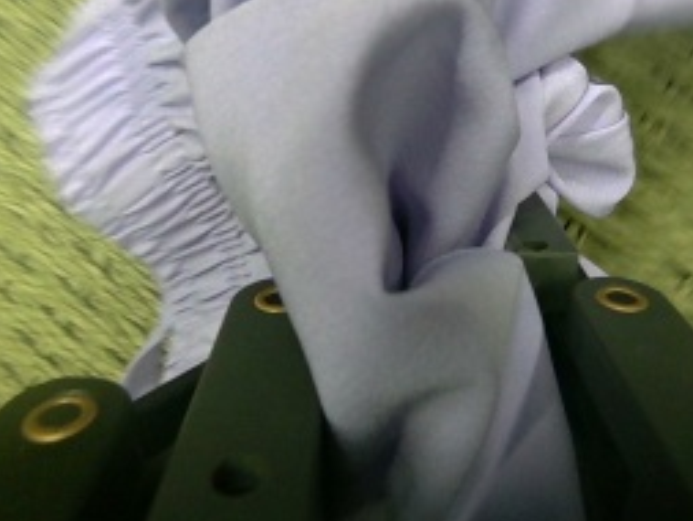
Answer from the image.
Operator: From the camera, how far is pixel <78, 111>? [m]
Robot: 0.17 meters.
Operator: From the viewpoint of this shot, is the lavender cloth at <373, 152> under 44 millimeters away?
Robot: No.
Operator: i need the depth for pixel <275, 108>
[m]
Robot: 0.07 meters.
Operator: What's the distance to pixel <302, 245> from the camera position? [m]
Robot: 0.07 meters.
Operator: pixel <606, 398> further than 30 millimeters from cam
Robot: Yes.
